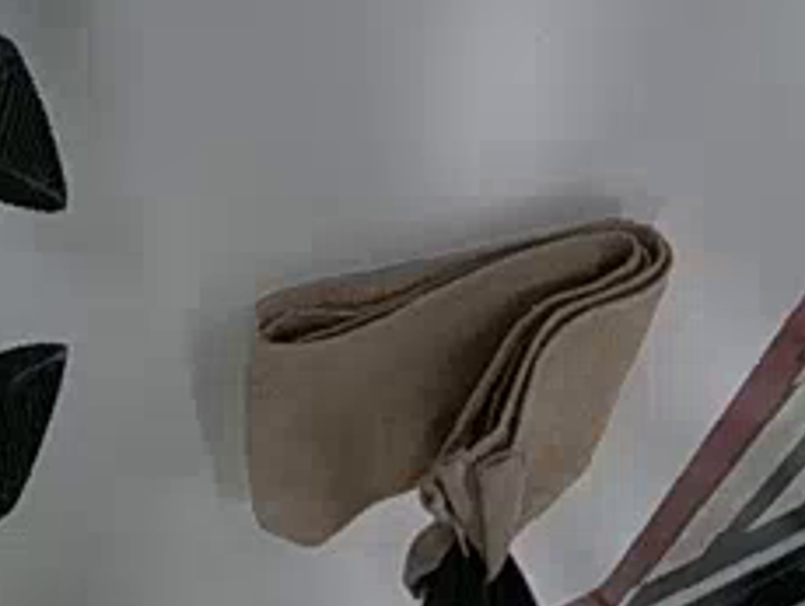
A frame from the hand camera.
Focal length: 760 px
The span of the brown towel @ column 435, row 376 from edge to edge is 14.3 centimeters.
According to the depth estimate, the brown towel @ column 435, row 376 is 38.0 centimeters from the camera.
